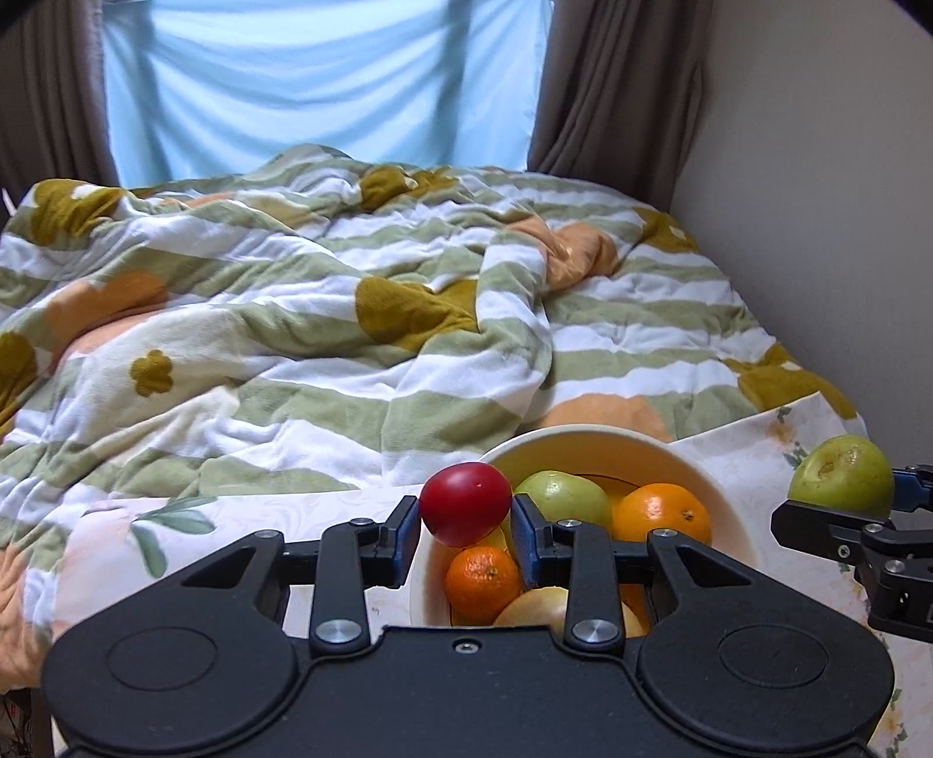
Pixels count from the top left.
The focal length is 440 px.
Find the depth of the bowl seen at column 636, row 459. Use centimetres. 24.0 centimetres
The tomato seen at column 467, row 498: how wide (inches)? 1.2 inches
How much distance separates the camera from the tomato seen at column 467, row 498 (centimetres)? 13.7 centimetres
